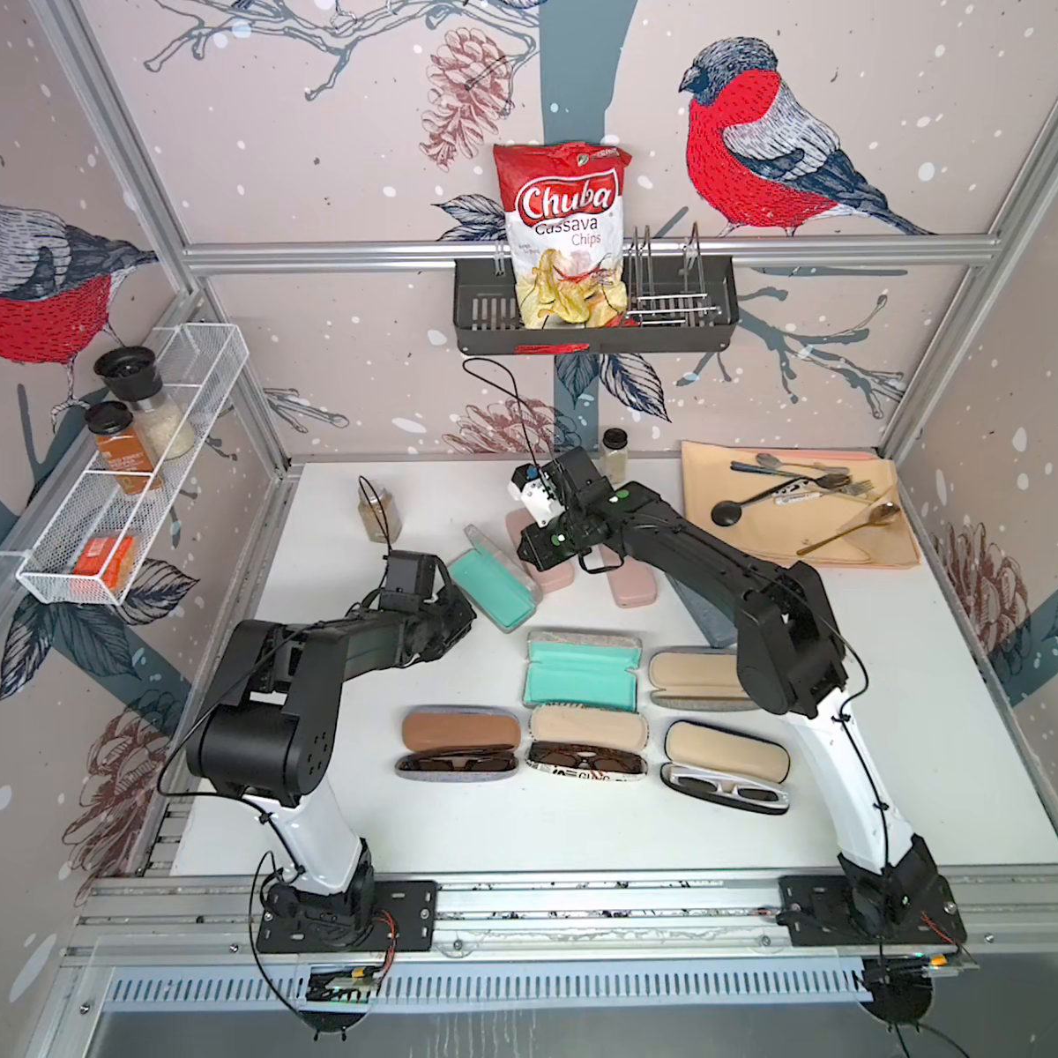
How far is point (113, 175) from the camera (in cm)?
83.6
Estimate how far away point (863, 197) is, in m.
0.93
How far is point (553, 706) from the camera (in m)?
0.86
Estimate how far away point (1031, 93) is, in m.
0.81
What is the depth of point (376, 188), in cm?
90.5
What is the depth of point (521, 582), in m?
0.96
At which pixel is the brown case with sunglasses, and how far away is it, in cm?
(448, 741), 89.4 cm
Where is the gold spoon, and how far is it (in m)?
(886, 511), 1.112 m
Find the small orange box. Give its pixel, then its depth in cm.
(110, 559), 64.9 cm
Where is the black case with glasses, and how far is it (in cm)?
(714, 763), 84.7 cm
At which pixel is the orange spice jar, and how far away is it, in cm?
(119, 449), 71.1 cm
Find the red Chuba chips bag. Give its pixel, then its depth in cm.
(564, 203), 83.0 cm
